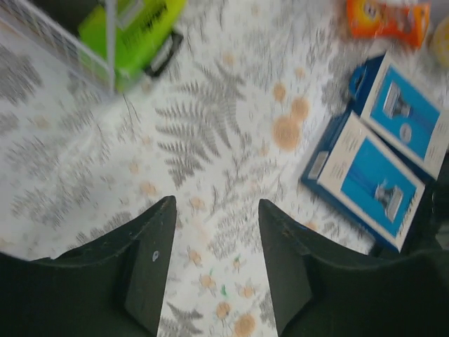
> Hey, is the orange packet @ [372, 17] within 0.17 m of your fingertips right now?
No.
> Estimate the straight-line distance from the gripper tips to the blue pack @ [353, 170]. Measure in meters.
Approx. 0.287 m.
